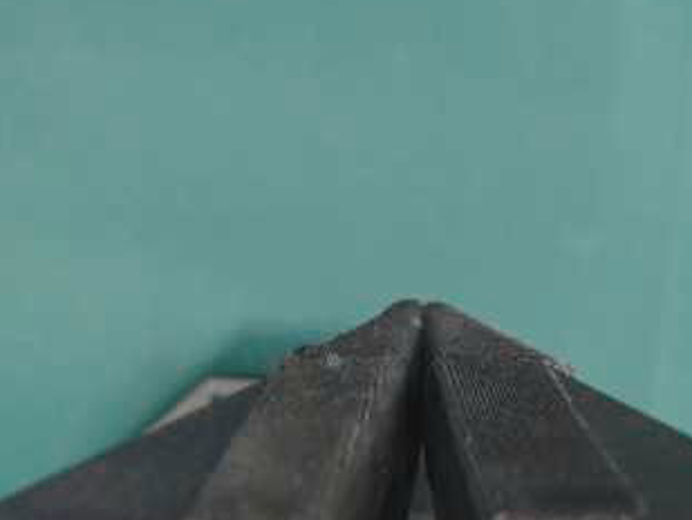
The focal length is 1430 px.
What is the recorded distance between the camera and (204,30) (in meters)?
0.43

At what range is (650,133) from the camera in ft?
1.43

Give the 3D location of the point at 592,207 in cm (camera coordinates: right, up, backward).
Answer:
(7.7, 1.6, -44.1)

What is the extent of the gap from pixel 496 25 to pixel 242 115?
8.2cm

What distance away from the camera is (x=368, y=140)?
1.439ft

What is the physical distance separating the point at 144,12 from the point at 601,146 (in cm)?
14.5

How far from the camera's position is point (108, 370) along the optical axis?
0.46m

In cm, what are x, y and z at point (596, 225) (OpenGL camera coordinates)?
(7.8, 1.1, -44.2)

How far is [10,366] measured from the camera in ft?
1.49

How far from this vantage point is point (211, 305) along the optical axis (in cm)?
45.0

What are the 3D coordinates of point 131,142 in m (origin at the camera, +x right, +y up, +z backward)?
(-0.066, 0.036, -0.440)

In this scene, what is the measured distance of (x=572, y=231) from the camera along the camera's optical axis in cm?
44.3

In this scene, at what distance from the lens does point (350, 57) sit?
1.423 ft

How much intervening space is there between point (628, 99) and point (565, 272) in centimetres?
5.7

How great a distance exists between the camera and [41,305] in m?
0.45

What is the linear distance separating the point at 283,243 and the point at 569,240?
0.09 metres

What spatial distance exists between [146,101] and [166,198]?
30mm

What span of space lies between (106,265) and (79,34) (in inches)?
2.81
